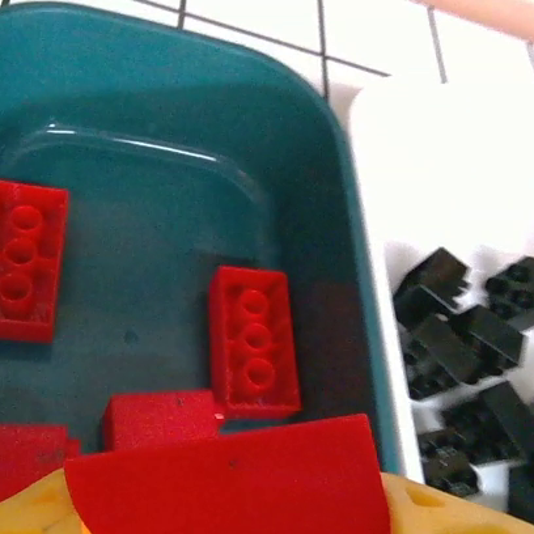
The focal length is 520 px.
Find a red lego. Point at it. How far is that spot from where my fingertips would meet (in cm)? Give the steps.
Where the fingertips would meet: pixel (225, 505), depth ≈ 9.4 cm
Red lego: pixel (12, 300), depth ≈ 20.4 cm
Ahead = object depth - fingertip depth = 20.4 - 9.4 = 11.0 cm
Right of the fingertips ≈ -8.2 cm
Down from the fingertips ≈ -4.1 cm
Distance = sqrt(ahead^2 + right^2 + down^2) = sqrt(11.0^2 + (-8.2)^2 + (-4.1)^2) = 14.3 cm
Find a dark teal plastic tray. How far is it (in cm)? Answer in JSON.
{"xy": [200, 157], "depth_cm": 27.3}
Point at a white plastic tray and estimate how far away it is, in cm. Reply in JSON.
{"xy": [471, 177], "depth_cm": 31.4}
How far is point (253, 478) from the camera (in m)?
0.069
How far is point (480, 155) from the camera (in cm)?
30.0
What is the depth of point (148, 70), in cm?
23.4
